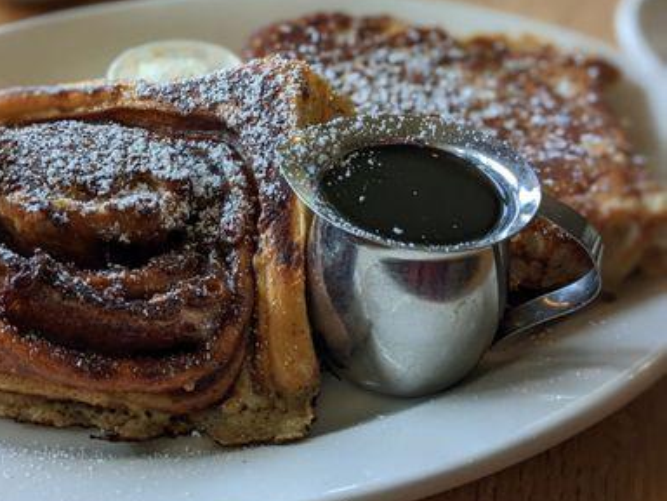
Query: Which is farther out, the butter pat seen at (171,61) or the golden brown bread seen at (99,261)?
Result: The butter pat sits farther back.
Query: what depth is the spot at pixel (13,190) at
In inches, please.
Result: The camera is 17 inches from the spot at pixel (13,190).
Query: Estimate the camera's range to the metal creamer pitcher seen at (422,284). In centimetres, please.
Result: Estimated at 40 centimetres.
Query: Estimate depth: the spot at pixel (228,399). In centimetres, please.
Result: It's roughly 41 centimetres from the lens.
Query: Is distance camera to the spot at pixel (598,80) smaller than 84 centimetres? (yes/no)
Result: yes
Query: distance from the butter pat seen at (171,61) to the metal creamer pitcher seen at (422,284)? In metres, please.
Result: The distance is about 0.15 metres.
